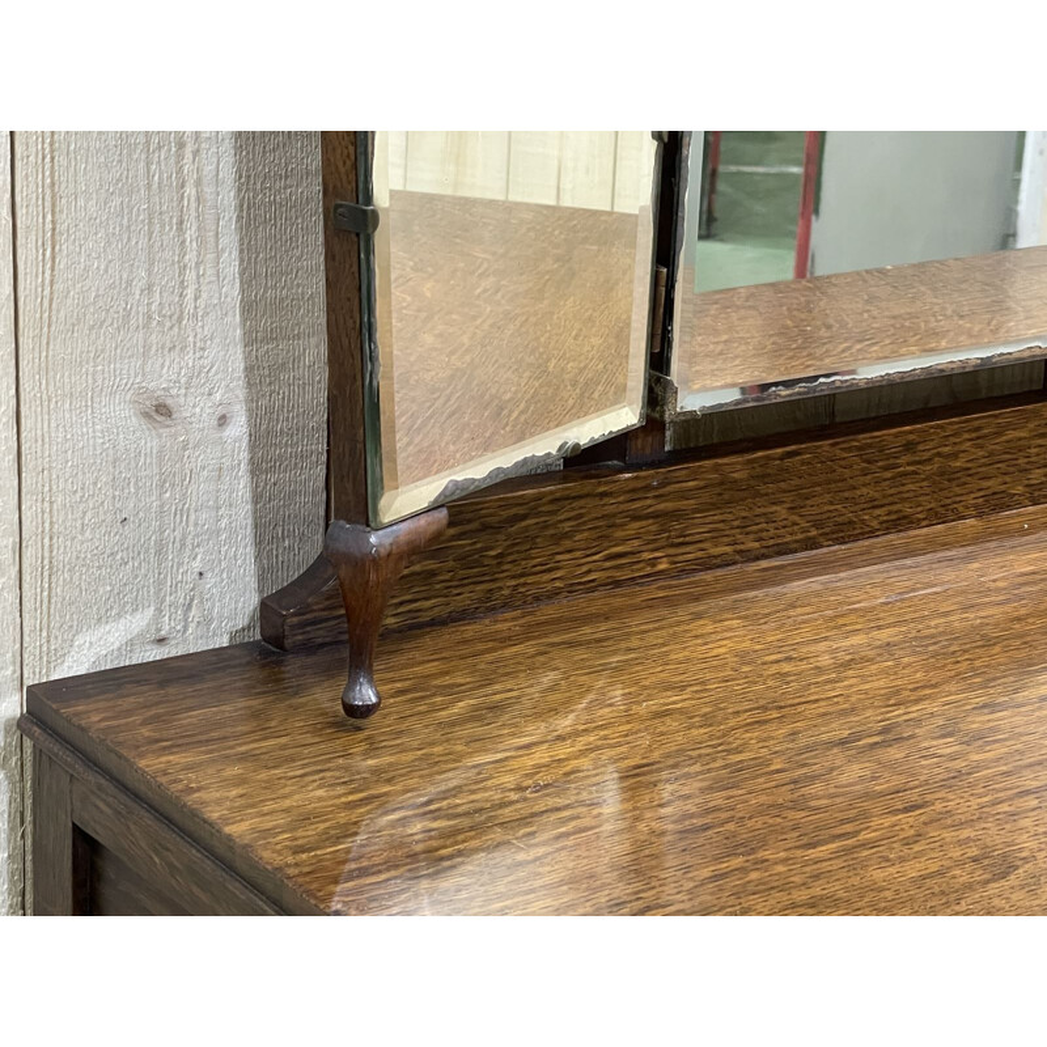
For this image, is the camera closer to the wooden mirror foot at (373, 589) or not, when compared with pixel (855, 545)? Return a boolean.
True
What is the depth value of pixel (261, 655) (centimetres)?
132.8
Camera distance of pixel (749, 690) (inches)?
51.2
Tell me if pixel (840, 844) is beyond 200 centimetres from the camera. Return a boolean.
False
